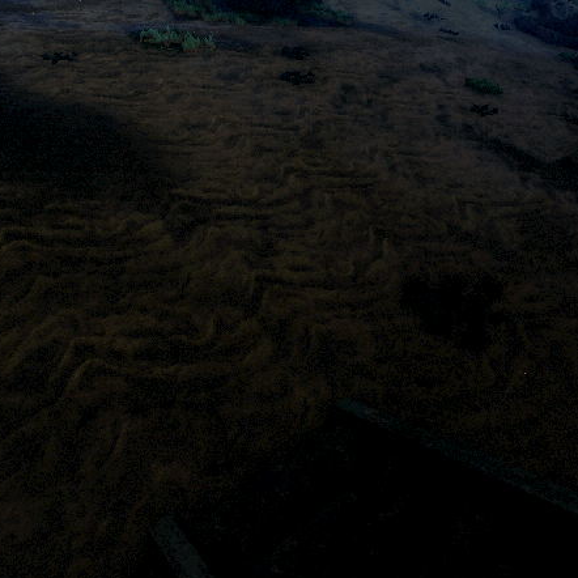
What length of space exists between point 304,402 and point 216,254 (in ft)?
5.22

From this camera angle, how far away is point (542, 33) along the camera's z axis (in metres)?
14.8

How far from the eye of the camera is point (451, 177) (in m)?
5.36

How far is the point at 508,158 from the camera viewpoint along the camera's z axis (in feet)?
20.1

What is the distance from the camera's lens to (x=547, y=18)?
14.9 m

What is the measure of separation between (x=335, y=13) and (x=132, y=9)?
5625 mm

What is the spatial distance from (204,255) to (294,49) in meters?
6.38

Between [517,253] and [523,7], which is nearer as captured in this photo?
[517,253]

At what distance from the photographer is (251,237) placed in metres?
3.79

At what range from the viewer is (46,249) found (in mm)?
3295

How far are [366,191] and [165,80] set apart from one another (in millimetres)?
3651

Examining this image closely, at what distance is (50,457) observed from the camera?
6.81 ft

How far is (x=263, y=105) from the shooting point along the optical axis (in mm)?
6266

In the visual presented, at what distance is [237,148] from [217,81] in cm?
224

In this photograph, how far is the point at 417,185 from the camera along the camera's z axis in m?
5.08

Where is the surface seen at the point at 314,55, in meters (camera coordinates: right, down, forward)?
(0.50, -4.41, 8.55)

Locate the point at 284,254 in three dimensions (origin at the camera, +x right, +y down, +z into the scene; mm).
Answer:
(-37, -284, 3655)

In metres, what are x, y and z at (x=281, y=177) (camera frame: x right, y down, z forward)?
(-0.08, -1.20, 4.74)

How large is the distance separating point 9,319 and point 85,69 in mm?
4921

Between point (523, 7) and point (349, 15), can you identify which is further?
point (523, 7)

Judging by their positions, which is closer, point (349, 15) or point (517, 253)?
point (517, 253)

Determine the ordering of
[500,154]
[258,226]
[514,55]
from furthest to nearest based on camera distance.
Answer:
[514,55] → [500,154] → [258,226]

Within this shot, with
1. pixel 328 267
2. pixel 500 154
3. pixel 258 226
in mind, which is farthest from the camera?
pixel 500 154
